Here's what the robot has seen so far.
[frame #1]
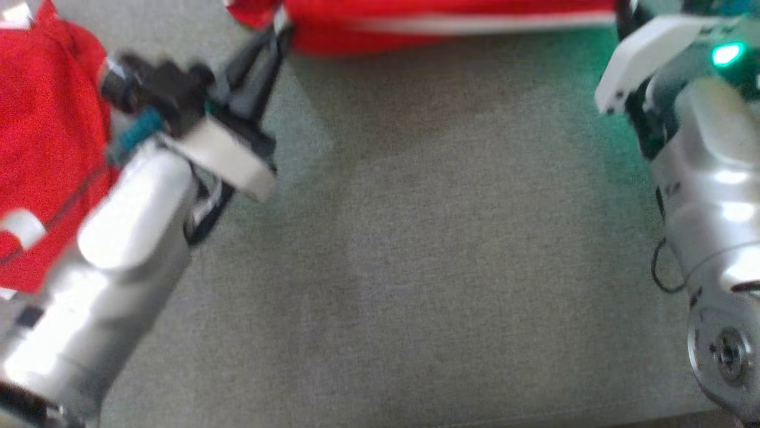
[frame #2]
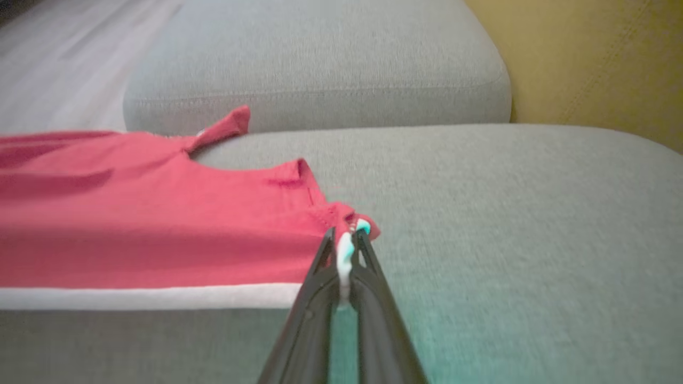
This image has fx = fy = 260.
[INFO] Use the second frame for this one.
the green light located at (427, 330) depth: 0.125 m.
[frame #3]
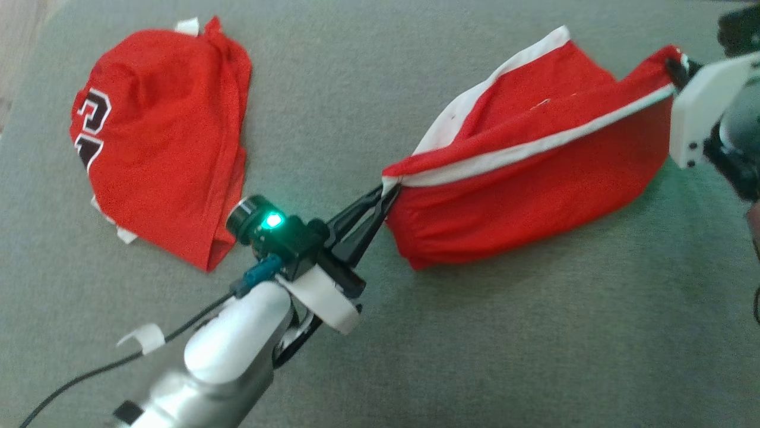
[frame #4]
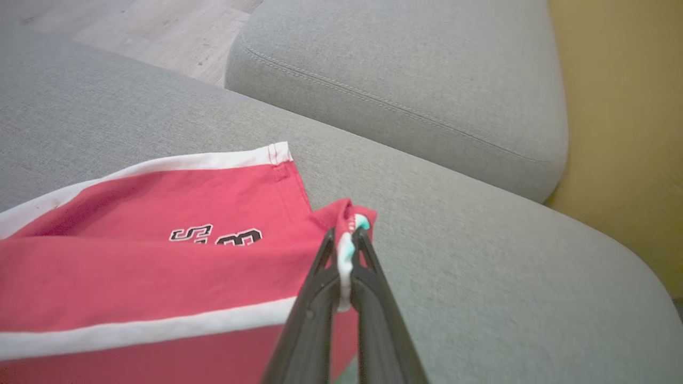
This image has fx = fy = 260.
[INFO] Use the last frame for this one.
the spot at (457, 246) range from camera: 0.231 m.
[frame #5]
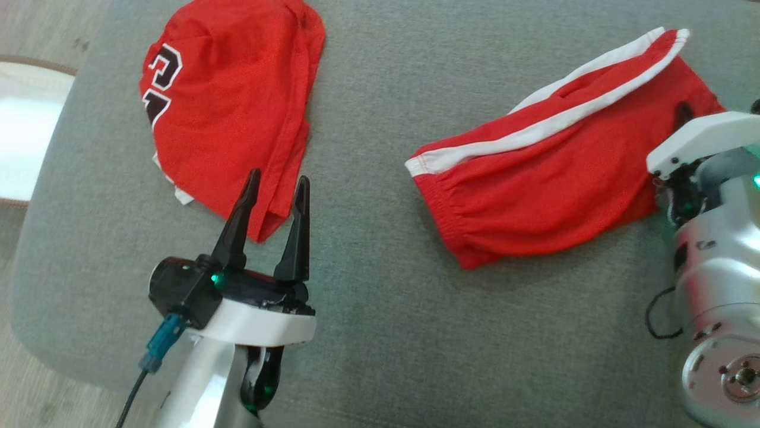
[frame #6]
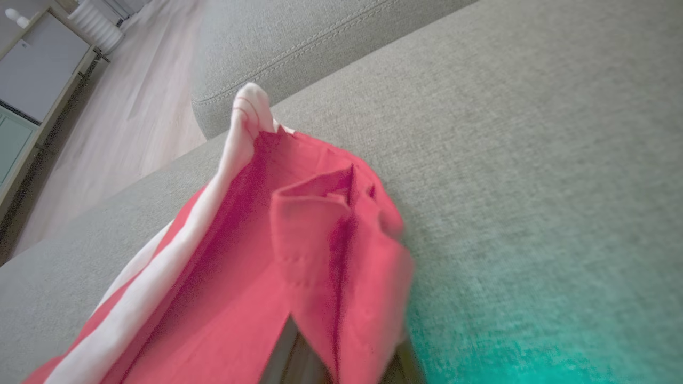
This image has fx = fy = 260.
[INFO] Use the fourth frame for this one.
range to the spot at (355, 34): 0.379 m.
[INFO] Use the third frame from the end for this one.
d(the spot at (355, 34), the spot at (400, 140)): 0.167 m.
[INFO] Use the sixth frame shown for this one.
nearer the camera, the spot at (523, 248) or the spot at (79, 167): The spot at (523, 248).
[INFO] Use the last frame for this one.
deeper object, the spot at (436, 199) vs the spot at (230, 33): The spot at (230, 33).
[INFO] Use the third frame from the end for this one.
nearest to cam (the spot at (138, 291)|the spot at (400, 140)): The spot at (138, 291).
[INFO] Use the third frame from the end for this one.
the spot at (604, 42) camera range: 0.424 m.
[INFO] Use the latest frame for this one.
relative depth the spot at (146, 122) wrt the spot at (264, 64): 0.918 m.
